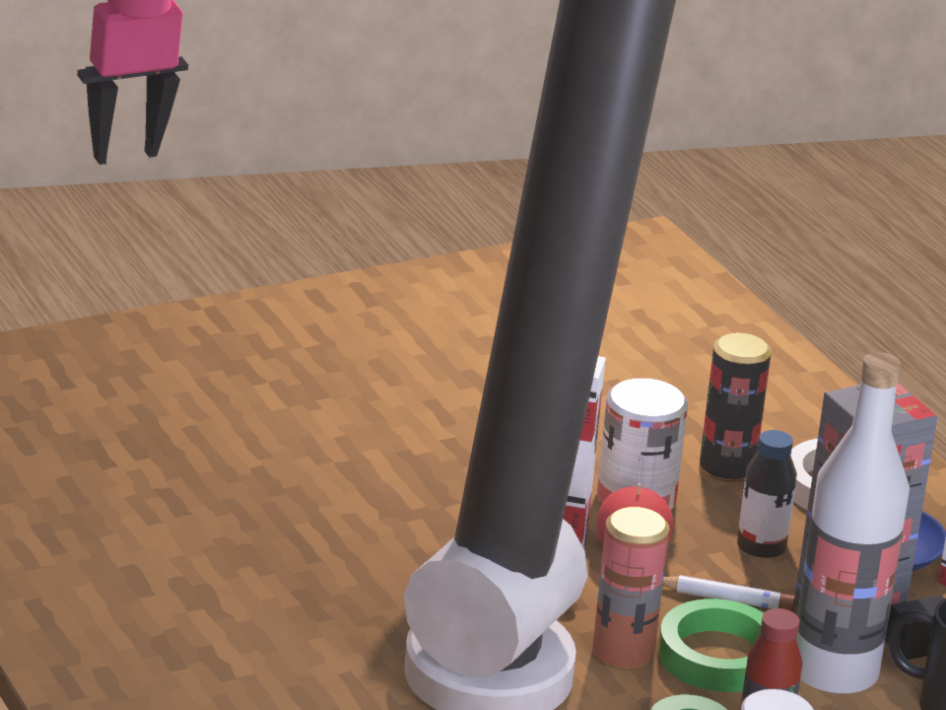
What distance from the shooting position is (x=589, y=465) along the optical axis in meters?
2.757

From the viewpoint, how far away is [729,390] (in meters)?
2.895

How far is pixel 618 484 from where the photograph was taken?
286.3 cm

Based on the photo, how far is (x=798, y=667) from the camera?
8.300ft

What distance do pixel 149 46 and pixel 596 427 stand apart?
1.733 ft

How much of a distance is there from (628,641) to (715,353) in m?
0.355

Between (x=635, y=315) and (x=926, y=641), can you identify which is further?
(x=635, y=315)

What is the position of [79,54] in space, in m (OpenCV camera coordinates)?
(-0.646, -0.492, 5.180)

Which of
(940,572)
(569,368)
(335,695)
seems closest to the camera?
(569,368)

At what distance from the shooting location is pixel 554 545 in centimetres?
256.0

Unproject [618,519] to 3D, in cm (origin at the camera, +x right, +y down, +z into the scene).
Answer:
(12.1, 13.6, 262.5)

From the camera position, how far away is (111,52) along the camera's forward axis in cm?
253.6

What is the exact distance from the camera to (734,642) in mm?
2717

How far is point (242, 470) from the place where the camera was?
2.903m

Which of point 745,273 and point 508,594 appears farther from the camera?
point 745,273

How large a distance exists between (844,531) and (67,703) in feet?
2.135

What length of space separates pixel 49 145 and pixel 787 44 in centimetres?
130.1

